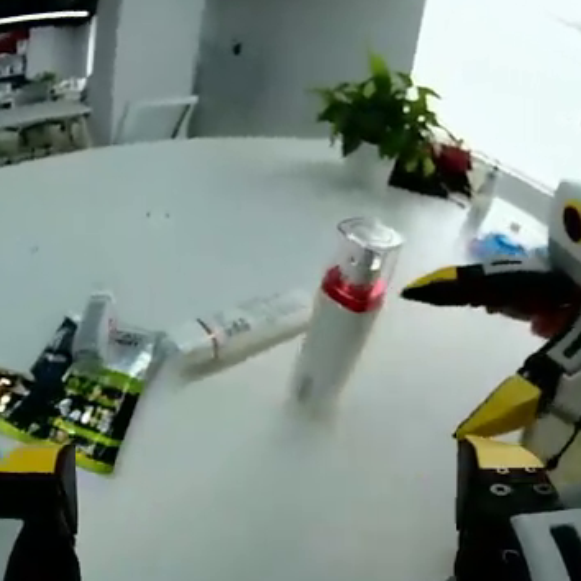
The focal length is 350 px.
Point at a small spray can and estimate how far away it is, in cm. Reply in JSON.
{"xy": [353, 291], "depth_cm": 21.7}
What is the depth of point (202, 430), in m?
0.262
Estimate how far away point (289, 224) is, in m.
0.608
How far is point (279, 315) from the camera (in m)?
0.361
